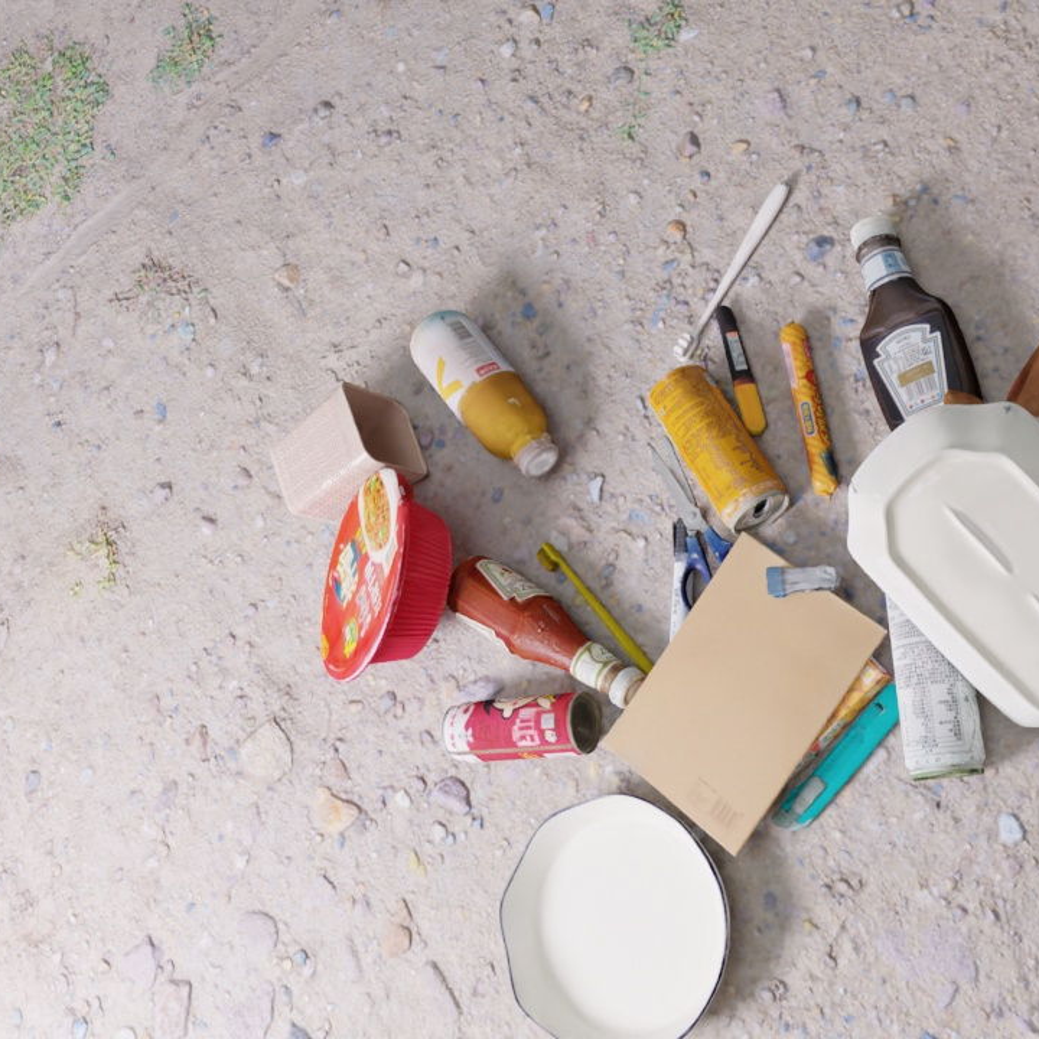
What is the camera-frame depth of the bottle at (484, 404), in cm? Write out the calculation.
Edges: (424, 318), (550, 472)
True size across the line of sight: about 18.2 cm
Size in the image = sqrt((550 - 424)^2 + (472 - 318)^2) = 199 px
Focal length: about 1320 px
Depth = focal length * true size / size in the image = 1320 * 18.2 / 199 = 120.7 cm
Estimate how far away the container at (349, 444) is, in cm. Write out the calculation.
Edges: (277, 481), (409, 417)
True size across the line of sight: about 13.9 cm
Size in the image = sqrt((409 - 277)^2 + (481 - 417)^2) = 147 px
Depth = focal length * true size / size in the image = 1320 * 13.9 / 147 = 124.8 cm
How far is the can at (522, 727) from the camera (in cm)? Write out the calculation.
Edges: (442, 734), (603, 719)
True size across the line of sight: about 13.9 cm
Size in the image = sqrt((603 - 442)^2 + (734 - 719)^2) = 162 px
Depth = focal length * true size / size in the image = 1320 * 13.9 / 162 = 113.3 cm
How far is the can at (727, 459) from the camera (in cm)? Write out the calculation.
Edges: (666, 373), (765, 524)
True size across the line of sight: about 15.0 cm
Size in the image = sqrt((765 - 666)^2 + (524 - 373)^2) = 181 px
Depth = focal length * true size / size in the image = 1320 * 15.0 / 181 = 109.4 cm
